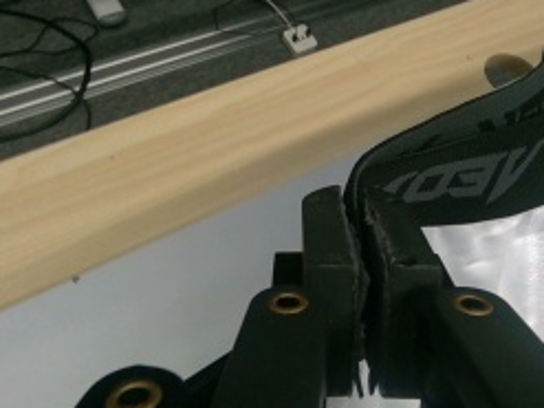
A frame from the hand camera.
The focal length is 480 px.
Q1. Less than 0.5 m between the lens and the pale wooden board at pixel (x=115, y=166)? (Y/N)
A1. Y.

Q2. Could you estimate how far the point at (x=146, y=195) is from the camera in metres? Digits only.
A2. 0.297

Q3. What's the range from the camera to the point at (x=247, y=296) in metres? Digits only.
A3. 0.252

